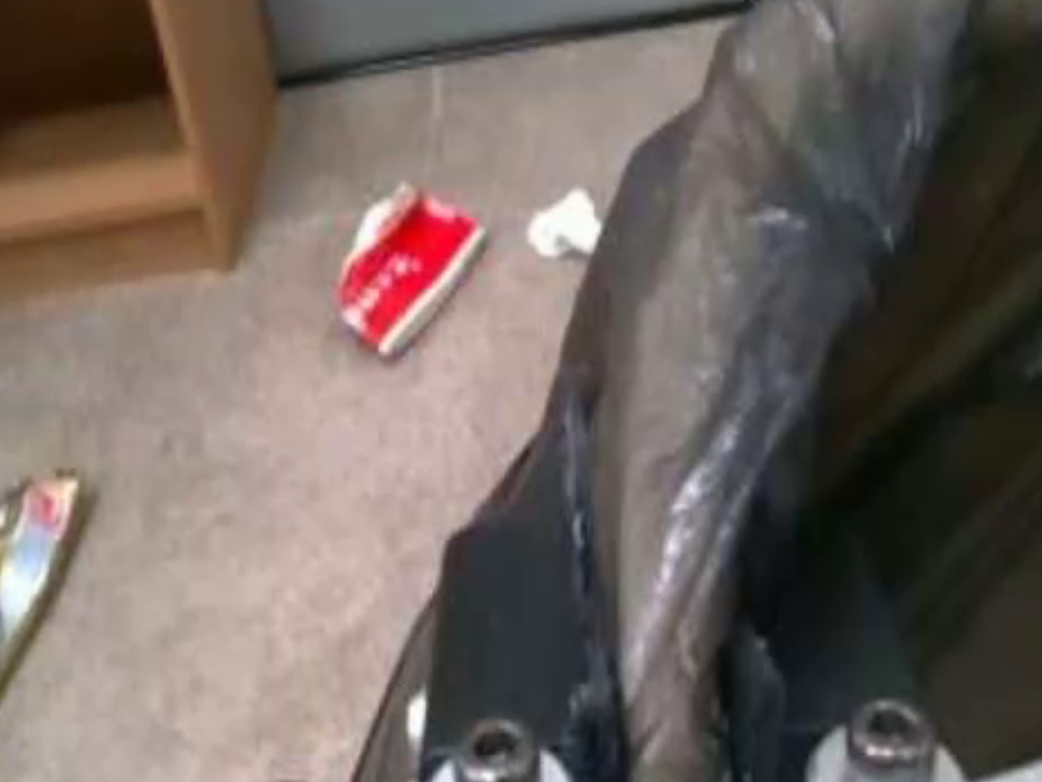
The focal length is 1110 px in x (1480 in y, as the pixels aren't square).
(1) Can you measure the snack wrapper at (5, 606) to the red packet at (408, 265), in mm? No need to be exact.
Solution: 402 millimetres
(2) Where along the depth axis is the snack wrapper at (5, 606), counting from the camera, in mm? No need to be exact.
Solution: 810 millimetres
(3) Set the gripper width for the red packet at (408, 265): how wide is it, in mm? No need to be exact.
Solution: 94 millimetres
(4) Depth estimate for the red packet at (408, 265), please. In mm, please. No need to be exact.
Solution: 1009 millimetres
